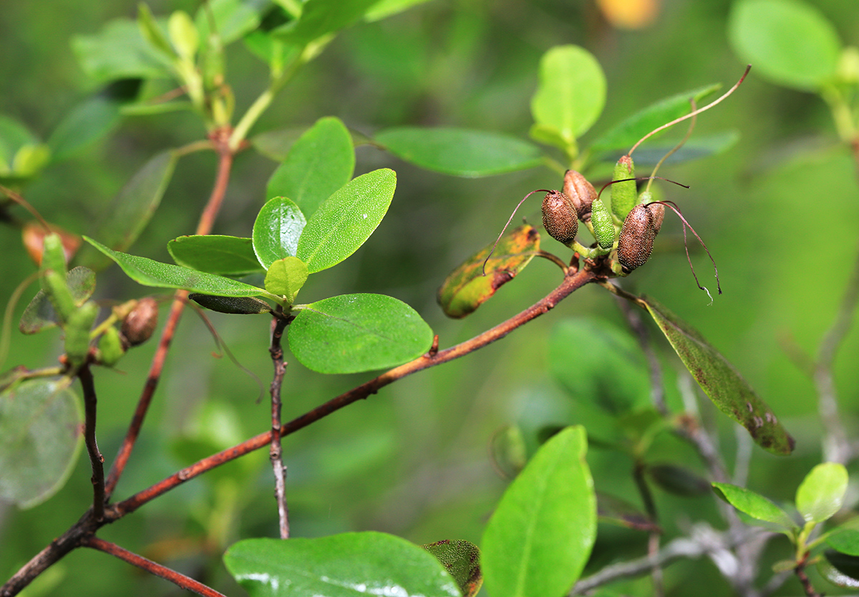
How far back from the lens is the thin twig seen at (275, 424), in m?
About 0.130 meters
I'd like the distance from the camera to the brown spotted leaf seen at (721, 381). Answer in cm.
About 12.5 centimeters
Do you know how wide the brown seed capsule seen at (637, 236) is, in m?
About 0.005 meters
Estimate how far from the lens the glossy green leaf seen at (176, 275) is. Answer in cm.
About 11.5 centimeters
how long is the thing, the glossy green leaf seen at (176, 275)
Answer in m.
About 0.026 meters
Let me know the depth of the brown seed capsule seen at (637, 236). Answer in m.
About 0.119 meters
